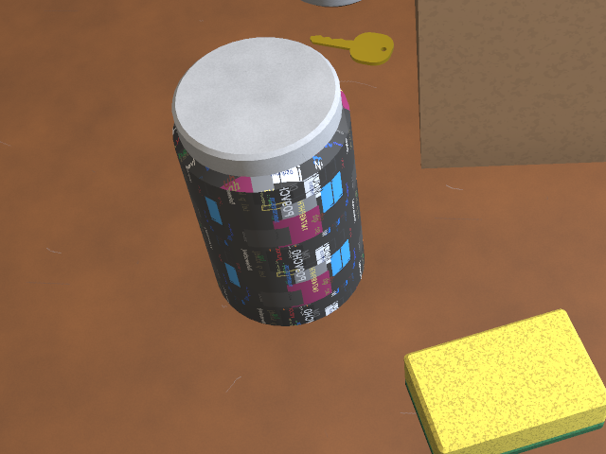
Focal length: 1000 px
Q: Which of the sponge at (507, 388) or point (251, 33) is the shorter distance from the camera?
A. point (251, 33)
B. the sponge at (507, 388)
A: B.
Q: Does the key at (362, 47) or the jar at (272, 178) sit farther from the camera?
A. the key
B. the jar
A: A.
Q: Please tell me the depth of point (187, 101) as seen from the camera.
A. 46.2 centimetres
B. 74.6 centimetres
C. 28.6 centimetres
A: A.
Q: What is the distance between point (205, 138) and the key at (362, 47), measured point to point?
A. 25.4 centimetres
B. 52.9 centimetres
C. 229.3 centimetres
D. 110.2 centimetres
A: A.
